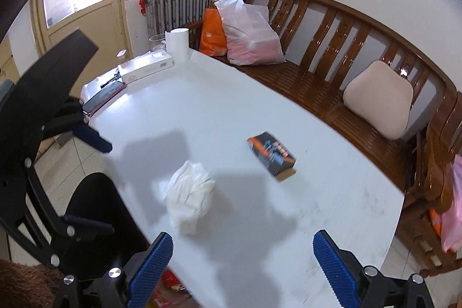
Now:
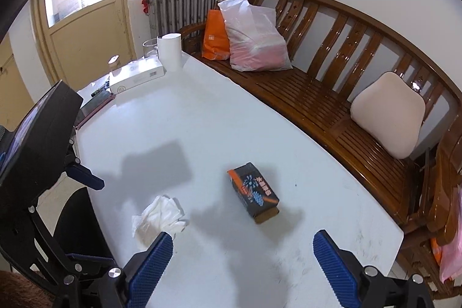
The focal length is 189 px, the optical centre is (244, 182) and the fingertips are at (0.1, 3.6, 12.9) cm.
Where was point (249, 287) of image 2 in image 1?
[277, 238]
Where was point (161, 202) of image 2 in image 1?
[190, 166]
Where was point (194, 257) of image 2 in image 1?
[223, 213]
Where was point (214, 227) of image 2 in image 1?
[239, 185]
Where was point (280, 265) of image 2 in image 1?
[303, 216]
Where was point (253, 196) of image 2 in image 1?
[273, 157]
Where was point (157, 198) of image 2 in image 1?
[186, 163]
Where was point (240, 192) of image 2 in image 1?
[261, 155]
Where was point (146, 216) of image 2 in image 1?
[176, 179]
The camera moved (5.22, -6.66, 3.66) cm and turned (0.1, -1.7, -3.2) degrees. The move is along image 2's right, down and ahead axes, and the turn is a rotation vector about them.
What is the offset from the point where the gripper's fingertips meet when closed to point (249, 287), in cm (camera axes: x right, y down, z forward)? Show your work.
Same point in image 1: (277, 238)
Lens distortion: too large to triangulate
Depth ≈ 26.0 cm
Right of the camera ≈ 0.8 cm
Down from the camera ≈ 16.3 cm
From the fingertips = (right, down, depth) - fingertips = (0.8, 16.3, 26.0) - (0.1, 3.6, 12.9) = (0.7, 12.7, 13.1) cm
Is that point where the fingertips would close? no
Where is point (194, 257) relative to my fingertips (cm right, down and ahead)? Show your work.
Same point in image 1: (223, 213)
Lens distortion: too large to triangulate
Depth ≈ 27.5 cm
Right of the camera ≈ -8.0 cm
Down from the camera ≈ 11.8 cm
From the fingertips = (right, down, depth) - fingertips = (-8.0, 11.8, 27.5) - (0.1, 3.6, 12.9) = (-8.1, 8.2, 14.6) cm
Is that point where the fingertips would close? no
